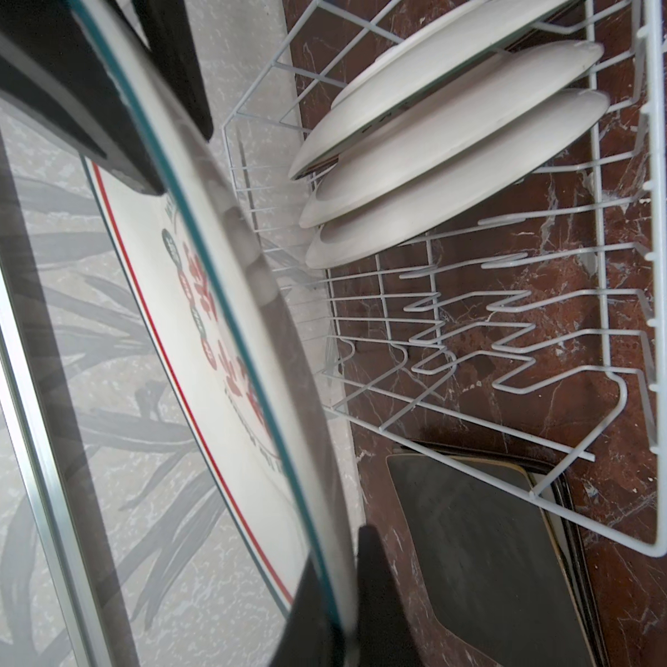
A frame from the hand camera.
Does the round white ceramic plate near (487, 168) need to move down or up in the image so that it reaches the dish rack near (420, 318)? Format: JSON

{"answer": "down"}

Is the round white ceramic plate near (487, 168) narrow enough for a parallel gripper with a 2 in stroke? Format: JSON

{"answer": true}

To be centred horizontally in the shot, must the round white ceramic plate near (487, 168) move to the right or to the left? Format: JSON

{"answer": "left"}

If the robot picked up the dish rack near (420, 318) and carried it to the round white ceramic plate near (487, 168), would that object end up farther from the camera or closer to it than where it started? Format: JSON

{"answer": "closer"}

